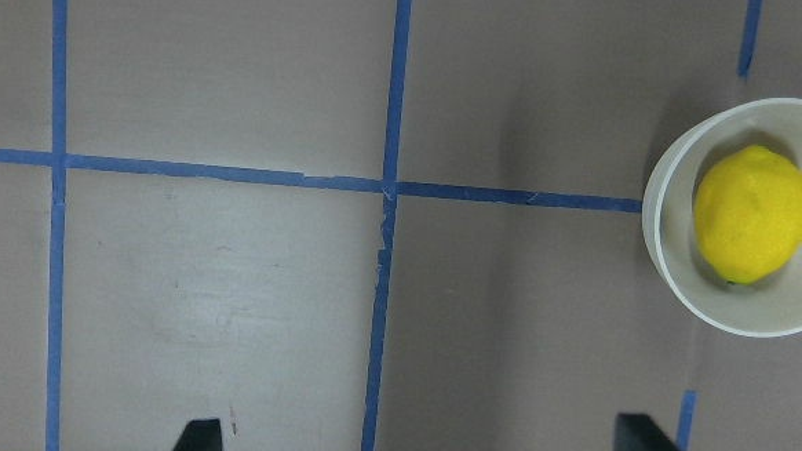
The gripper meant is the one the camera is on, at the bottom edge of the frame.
> how far do the fingers have to go forward to get to the bowl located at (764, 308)
About 26.4 cm along the axis.
> Which way is the lemon from the hand, and how far along each of the hand's axes?
Approximately 22.8 cm to the right, 2.9 cm up and 25.0 cm forward.
> Sideways adjustment for the bowl?
Around 25.2 cm to the right.
